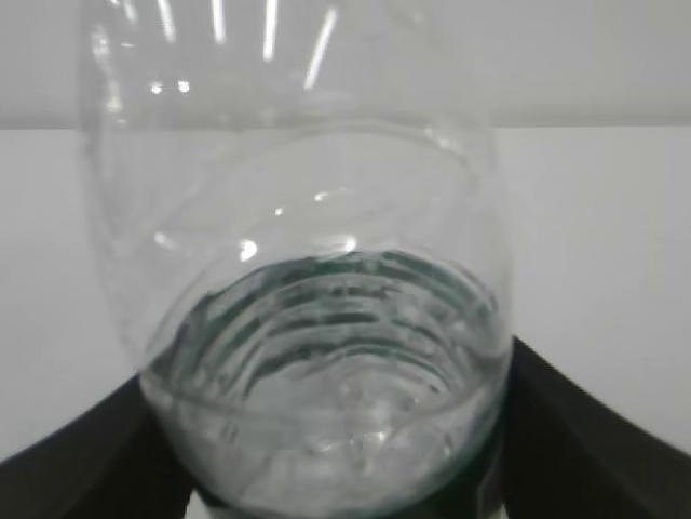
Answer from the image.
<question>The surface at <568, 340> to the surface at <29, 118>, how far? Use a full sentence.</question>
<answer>Taking depth into account, the surface at <568, 340> and the surface at <29, 118> are 47.9 centimetres apart.</answer>
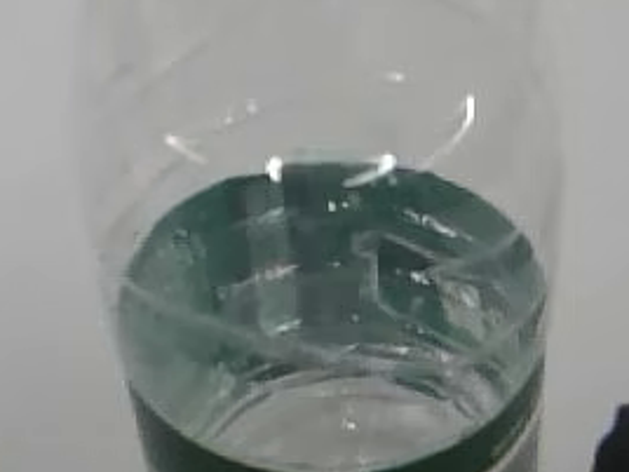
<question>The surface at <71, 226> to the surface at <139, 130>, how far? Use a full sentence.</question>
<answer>Taking depth into account, the surface at <71, 226> and the surface at <139, 130> are 4.3 centimetres apart.</answer>
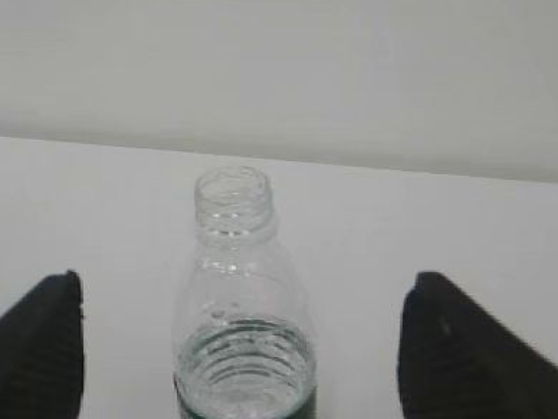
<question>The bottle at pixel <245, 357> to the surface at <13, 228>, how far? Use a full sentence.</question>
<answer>Taking depth into account, the bottle at pixel <245, 357> and the surface at <13, 228> are 30.3 centimetres apart.</answer>
